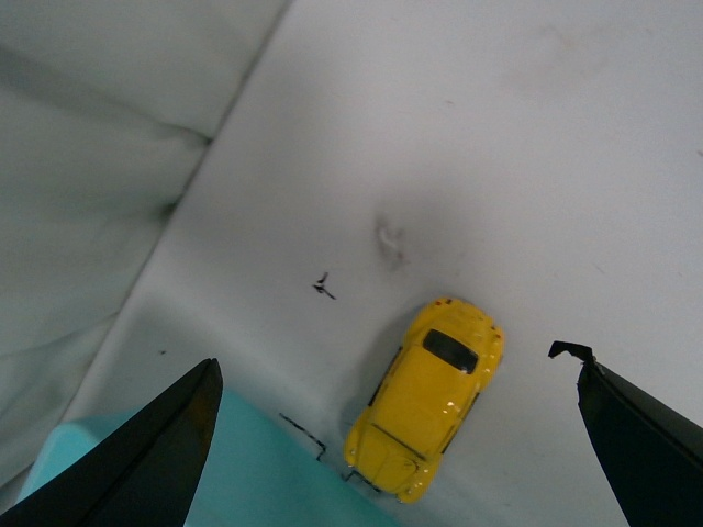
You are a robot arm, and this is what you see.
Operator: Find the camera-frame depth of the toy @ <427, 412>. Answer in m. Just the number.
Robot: 0.193
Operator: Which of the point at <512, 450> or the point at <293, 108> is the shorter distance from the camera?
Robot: point at <512, 450>
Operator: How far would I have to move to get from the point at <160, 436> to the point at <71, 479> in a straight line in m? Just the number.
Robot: 0.013
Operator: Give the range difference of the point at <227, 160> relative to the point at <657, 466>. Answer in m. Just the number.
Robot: 0.193
